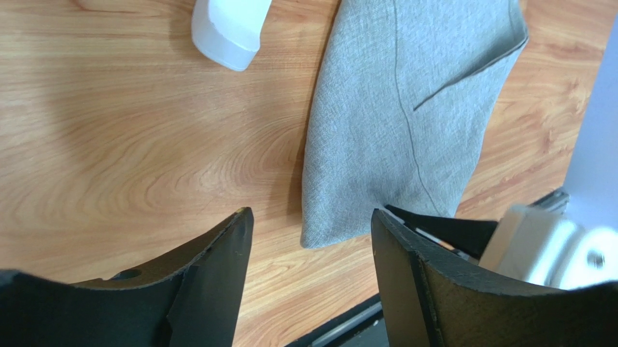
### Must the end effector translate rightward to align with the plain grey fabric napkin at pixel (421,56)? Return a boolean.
true

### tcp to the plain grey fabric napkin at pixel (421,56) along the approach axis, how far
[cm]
About 16.8 centimeters along the axis.

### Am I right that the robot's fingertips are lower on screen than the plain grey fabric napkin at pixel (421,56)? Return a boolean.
True.

